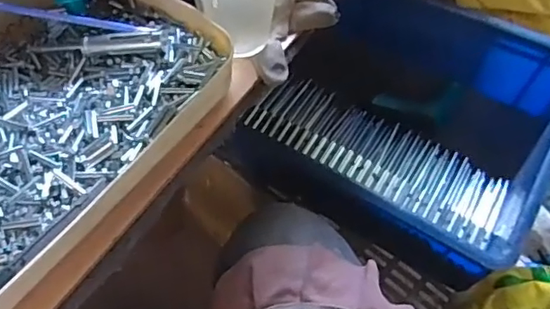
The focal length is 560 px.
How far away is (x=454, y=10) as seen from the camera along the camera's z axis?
0.761 meters

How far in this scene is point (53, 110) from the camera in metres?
0.432

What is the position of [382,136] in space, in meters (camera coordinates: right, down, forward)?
(0.139, -0.025, 0.757)

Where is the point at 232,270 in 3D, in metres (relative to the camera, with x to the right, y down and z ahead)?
(-0.046, 0.118, 0.578)

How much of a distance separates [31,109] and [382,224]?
0.478m

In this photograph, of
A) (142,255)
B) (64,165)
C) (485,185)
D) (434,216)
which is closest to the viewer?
(64,165)

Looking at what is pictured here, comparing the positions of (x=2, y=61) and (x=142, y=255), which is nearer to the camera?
(x=2, y=61)

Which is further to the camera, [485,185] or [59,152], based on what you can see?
[485,185]

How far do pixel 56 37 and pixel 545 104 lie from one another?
62.7 cm

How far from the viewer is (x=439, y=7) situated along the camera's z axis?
2.531ft

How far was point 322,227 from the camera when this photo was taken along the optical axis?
1.931 ft

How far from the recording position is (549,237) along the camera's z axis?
959 millimetres

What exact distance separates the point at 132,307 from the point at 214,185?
22.0 cm

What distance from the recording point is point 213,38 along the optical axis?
45.6 centimetres

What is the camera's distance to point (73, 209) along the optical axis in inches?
14.27

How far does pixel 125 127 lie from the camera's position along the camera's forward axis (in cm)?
40.9

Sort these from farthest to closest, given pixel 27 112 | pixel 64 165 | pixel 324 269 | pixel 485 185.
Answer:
pixel 485 185, pixel 324 269, pixel 27 112, pixel 64 165

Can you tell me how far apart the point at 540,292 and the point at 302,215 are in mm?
290

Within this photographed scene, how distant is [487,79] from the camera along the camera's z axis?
0.802 m

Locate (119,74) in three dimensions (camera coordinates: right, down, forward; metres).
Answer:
(-0.128, -0.066, 0.445)

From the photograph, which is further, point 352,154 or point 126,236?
point 352,154

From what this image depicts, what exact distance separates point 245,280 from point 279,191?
0.825ft

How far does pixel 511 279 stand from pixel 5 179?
0.644 meters
